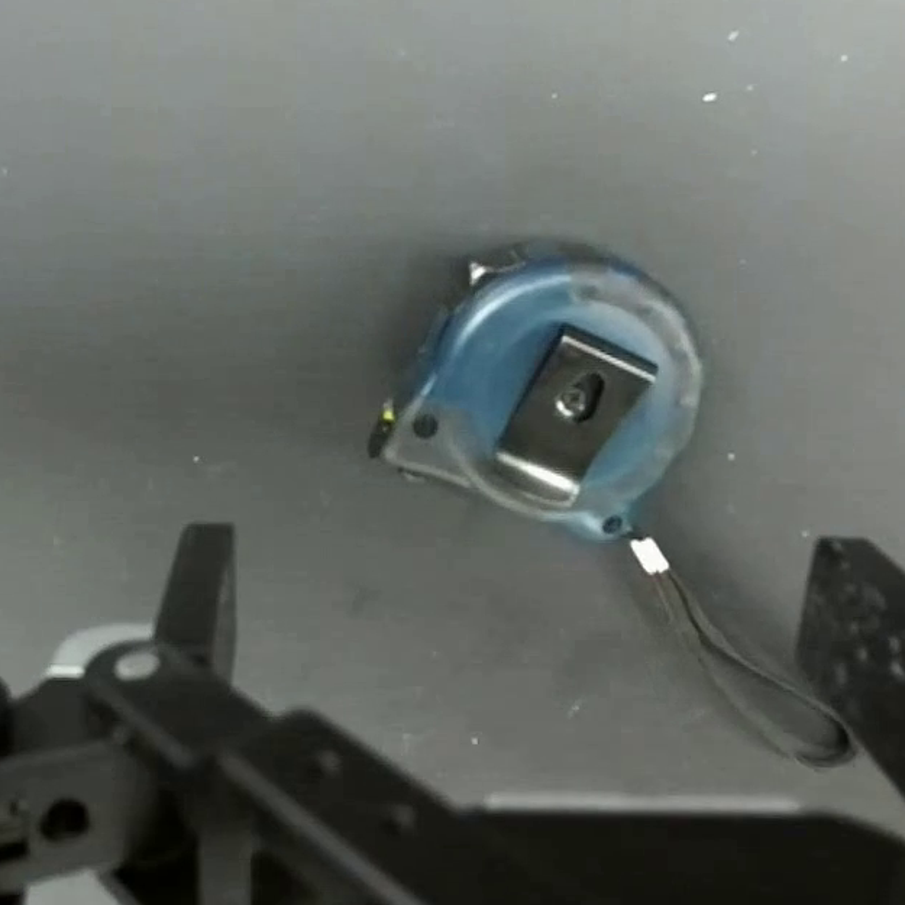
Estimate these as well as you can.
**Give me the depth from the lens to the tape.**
22.4 cm.

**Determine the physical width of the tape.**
6.1 cm.

